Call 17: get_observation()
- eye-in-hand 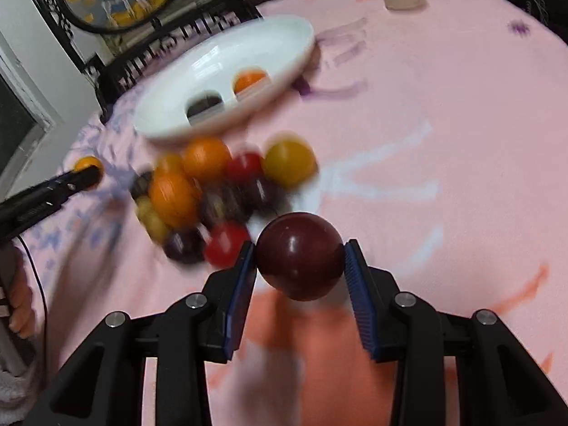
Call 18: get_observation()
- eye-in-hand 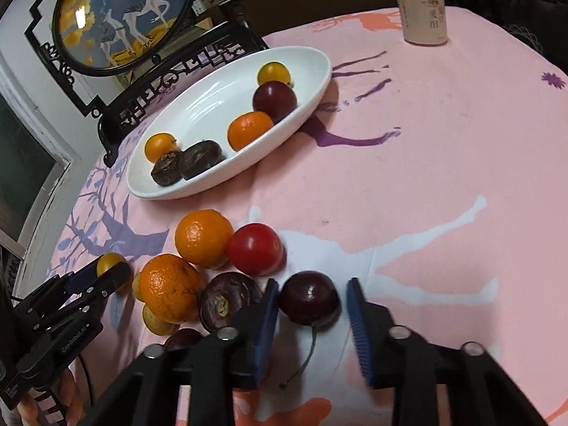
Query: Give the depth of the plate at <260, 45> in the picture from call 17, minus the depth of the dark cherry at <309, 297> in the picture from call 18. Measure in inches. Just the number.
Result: 10.5
